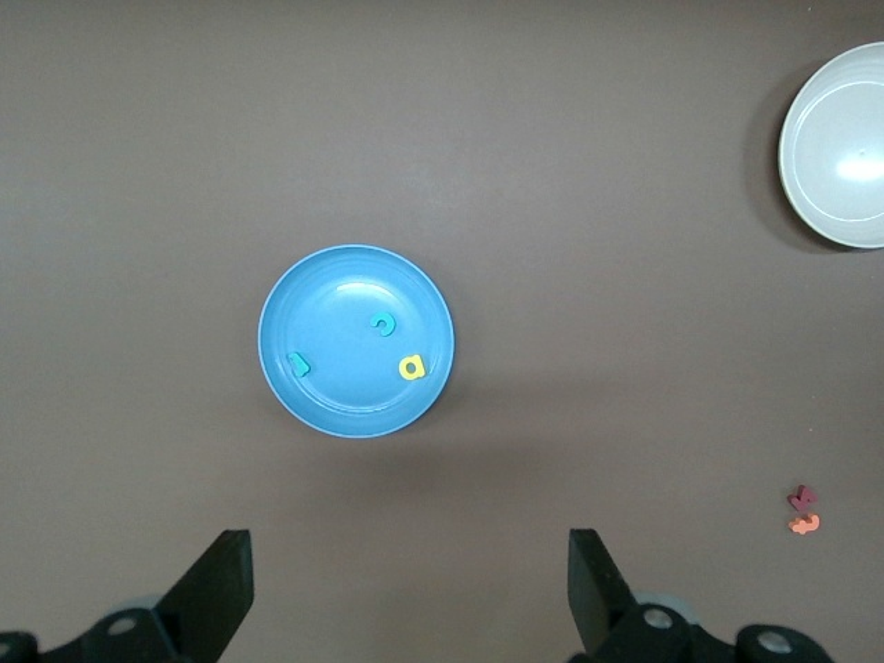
how far r the fingers from the blue plate @ x=347, y=296
Measure in m. Number only.
0.416
